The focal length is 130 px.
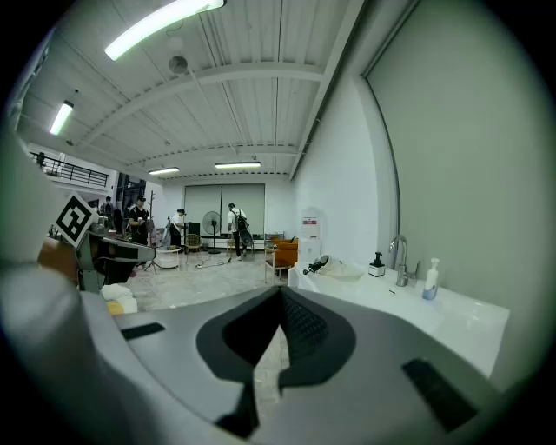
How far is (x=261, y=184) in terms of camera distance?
476.5cm

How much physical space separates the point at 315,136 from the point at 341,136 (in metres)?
1.140

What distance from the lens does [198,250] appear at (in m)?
4.348

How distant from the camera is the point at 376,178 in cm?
76.0

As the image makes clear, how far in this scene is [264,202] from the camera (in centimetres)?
477.5

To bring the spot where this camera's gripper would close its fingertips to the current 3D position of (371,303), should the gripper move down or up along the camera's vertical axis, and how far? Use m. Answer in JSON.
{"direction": "down", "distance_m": 0.287}

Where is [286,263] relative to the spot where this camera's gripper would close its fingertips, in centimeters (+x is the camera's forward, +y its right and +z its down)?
(213.1, 9.9, 66.8)

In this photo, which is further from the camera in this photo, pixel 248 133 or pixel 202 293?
pixel 248 133

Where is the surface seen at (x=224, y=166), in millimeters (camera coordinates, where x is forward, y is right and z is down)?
(3193, -1503, -1498)

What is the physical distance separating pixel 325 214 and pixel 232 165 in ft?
9.092

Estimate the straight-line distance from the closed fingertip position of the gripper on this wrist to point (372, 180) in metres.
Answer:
1.018

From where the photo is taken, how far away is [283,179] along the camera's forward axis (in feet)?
15.573

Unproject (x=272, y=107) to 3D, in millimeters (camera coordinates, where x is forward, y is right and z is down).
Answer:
(1738, -141, -1881)

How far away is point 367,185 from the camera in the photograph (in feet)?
2.828

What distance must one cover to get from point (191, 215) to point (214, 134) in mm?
3588

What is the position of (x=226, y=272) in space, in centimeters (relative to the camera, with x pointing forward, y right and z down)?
(270.4, -121.7, 111.2)

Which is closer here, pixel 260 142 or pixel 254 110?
pixel 254 110

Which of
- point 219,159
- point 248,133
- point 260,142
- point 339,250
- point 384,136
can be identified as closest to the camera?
point 384,136

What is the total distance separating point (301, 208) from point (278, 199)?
1604mm

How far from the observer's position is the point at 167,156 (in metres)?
2.844

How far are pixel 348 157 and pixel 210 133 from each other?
9.155ft

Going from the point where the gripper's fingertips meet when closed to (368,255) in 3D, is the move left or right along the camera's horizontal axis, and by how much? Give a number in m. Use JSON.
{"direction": "right", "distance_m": 0.636}

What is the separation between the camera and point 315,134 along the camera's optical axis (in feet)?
6.900

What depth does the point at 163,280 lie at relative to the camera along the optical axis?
1925mm

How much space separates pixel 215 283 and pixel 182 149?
134.19 inches

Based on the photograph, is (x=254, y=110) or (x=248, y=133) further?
(x=248, y=133)

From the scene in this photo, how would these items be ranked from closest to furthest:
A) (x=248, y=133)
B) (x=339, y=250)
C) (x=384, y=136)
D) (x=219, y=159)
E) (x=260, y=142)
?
(x=384, y=136) < (x=339, y=250) < (x=248, y=133) < (x=260, y=142) < (x=219, y=159)
